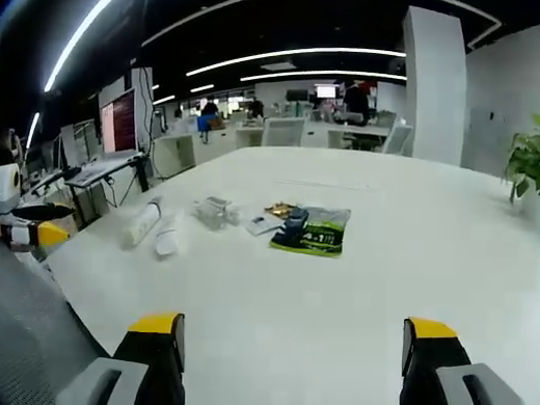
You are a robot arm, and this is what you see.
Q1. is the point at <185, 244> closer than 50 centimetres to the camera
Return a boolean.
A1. True

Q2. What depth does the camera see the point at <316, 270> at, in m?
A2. 0.289 metres

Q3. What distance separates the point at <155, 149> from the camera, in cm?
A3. 349.1 centimetres

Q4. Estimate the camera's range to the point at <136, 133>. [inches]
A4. 25.0 inches

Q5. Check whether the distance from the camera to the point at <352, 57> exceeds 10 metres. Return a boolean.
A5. False

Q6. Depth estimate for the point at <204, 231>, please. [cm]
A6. 41.4 centimetres

